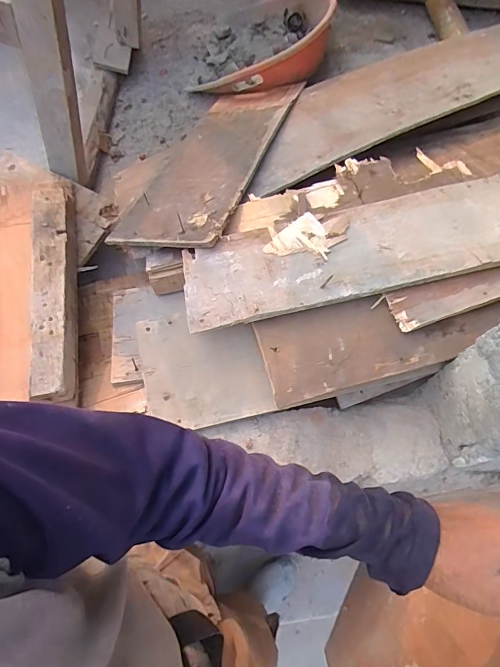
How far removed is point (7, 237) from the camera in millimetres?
847

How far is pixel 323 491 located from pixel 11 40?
854mm

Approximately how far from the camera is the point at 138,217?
2.828ft

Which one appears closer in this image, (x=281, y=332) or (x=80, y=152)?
(x=281, y=332)

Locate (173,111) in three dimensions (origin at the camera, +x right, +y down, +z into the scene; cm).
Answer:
(-22.1, -64.7, 122.3)

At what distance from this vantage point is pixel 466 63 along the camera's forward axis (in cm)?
103.6

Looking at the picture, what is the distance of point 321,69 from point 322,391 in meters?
1.17

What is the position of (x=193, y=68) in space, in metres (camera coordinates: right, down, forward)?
(-0.174, -0.822, 1.301)

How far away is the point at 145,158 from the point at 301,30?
0.64 m

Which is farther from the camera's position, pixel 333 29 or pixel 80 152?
pixel 333 29

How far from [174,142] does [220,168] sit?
1.029 feet

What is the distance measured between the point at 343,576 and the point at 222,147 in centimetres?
121.9

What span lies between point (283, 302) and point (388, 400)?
0.873ft

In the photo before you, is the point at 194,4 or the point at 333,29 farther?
the point at 194,4

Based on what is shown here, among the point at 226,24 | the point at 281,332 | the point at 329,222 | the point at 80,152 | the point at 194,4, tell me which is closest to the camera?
the point at 281,332

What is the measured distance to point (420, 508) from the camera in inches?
13.11

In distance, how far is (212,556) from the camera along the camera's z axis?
1.21 metres

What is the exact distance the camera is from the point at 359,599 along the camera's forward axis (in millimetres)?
848

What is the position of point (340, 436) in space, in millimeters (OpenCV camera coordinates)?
(154, 174, 689)

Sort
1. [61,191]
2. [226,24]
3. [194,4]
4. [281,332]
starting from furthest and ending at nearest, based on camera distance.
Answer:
1. [194,4]
2. [226,24]
3. [61,191]
4. [281,332]

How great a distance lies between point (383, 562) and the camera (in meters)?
0.31

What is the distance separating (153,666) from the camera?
1.053 ft

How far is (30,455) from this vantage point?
248mm
